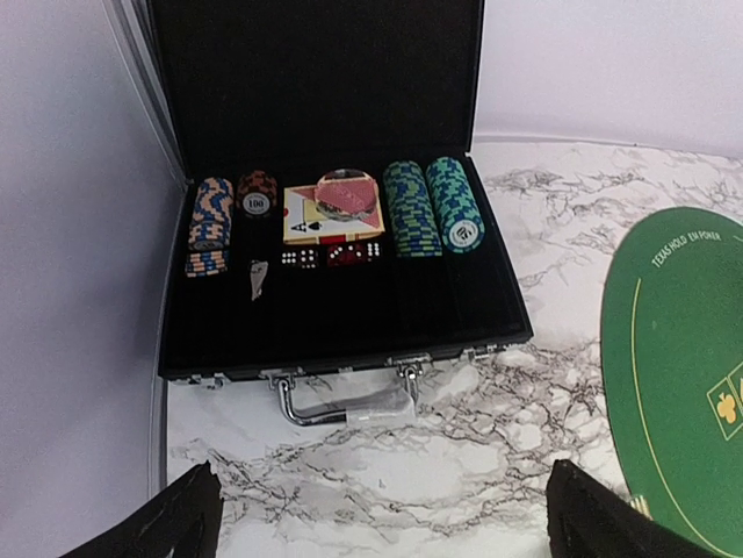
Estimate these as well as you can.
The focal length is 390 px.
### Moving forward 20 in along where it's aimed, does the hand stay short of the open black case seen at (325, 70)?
No.

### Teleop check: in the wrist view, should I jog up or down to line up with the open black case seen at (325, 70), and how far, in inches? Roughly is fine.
Up by 5 in.

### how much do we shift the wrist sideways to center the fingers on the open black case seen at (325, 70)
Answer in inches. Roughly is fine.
Left by 2 in.

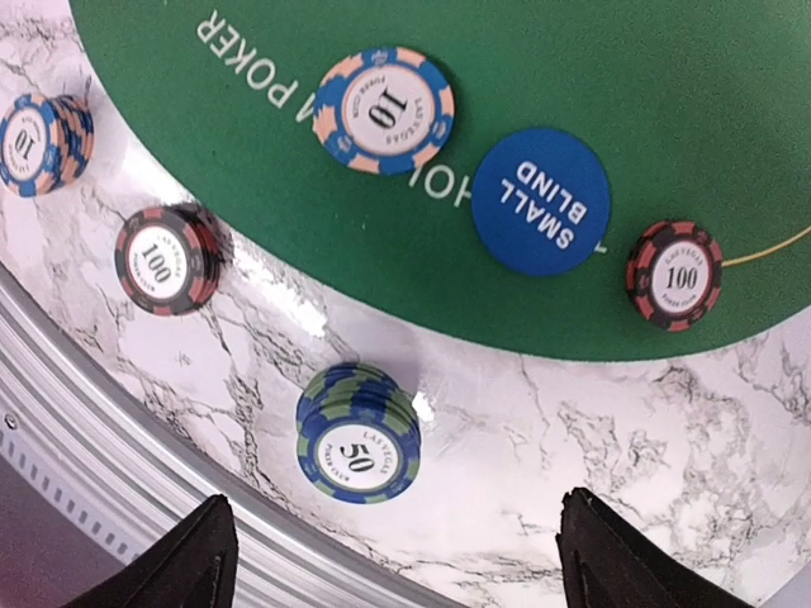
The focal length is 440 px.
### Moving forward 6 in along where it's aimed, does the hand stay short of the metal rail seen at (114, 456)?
No.

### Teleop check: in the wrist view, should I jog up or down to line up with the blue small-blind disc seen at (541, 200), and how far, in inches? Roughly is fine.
Up by 2 in.

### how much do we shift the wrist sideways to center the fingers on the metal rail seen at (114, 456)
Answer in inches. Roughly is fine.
Left by 6 in.

